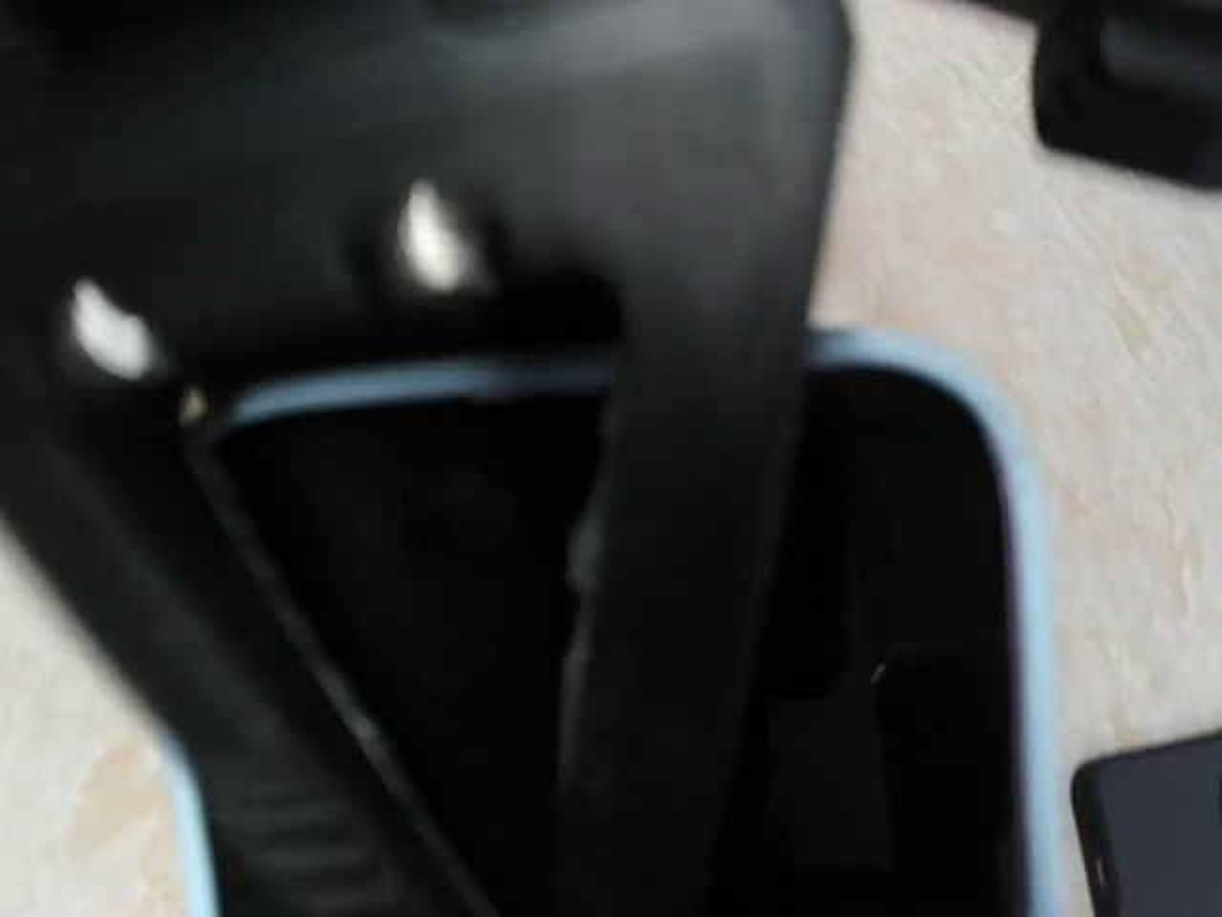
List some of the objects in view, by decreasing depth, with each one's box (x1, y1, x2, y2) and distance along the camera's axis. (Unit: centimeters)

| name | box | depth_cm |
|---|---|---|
| black plastic object | [1073, 736, 1222, 917] | 28.8 |
| black plastic object | [218, 355, 1046, 917] | 7.5 |
| black plastic object | [1033, 0, 1222, 189] | 6.8 |

